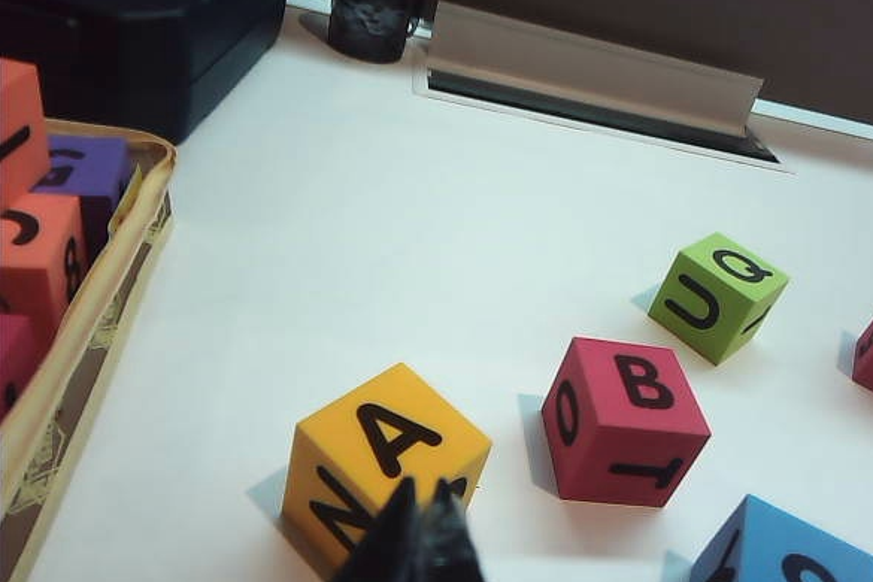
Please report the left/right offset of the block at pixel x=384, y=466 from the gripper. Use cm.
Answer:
left: 2.6
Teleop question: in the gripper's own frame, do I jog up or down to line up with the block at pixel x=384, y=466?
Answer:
down
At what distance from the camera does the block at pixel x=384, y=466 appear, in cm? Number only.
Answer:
22.5
